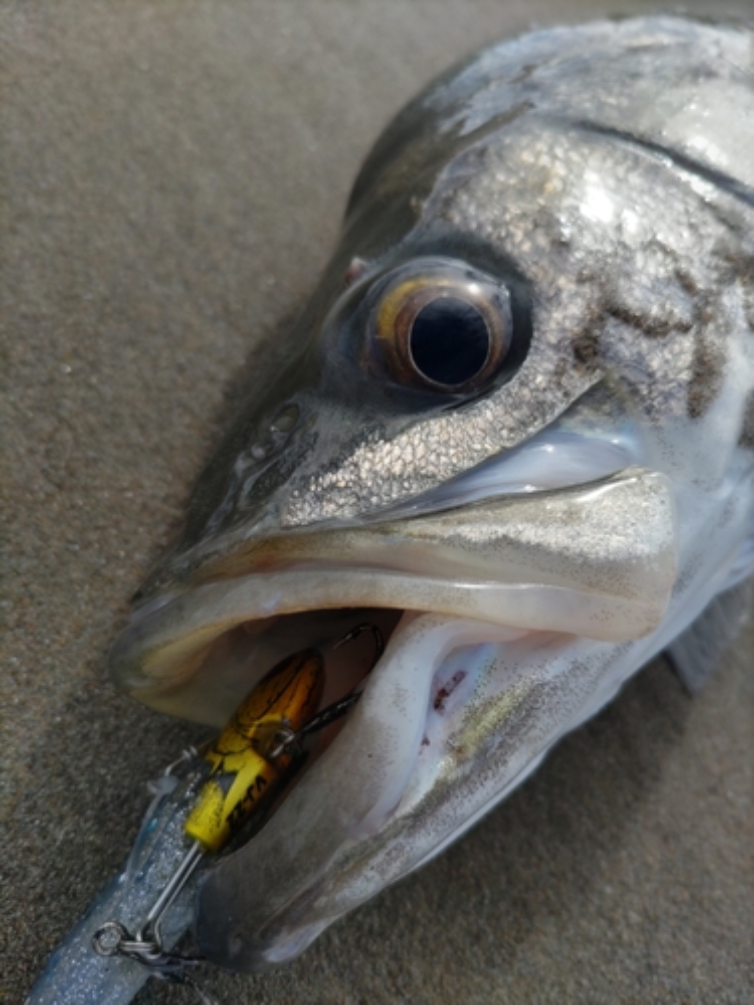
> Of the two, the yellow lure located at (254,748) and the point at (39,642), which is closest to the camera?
The yellow lure located at (254,748).
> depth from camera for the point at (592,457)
14.4 centimetres.
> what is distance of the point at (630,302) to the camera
14.9 centimetres.
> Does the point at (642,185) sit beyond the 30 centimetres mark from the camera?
No.
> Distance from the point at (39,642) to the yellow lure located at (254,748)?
5.0 centimetres.
